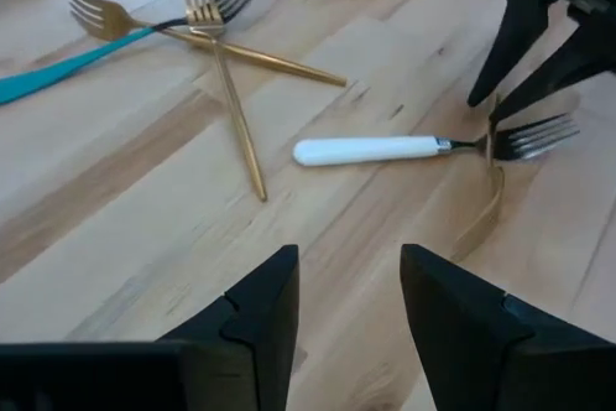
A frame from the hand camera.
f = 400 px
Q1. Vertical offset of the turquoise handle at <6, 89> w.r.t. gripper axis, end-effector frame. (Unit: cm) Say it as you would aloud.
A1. up by three centimetres

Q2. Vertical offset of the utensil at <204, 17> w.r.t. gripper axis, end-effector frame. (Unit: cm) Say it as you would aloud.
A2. up by eight centimetres

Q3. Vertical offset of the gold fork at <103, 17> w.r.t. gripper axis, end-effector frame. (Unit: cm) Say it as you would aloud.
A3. up by eight centimetres

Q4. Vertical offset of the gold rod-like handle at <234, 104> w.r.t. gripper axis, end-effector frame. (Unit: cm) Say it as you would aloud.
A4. up by two centimetres

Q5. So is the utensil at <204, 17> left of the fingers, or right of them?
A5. left

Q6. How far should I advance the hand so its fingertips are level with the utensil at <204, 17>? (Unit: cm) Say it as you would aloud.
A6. twenty-two centimetres

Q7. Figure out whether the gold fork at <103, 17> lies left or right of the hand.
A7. left

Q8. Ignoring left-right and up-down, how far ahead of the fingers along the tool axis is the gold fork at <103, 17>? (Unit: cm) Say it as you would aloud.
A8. twenty-one centimetres

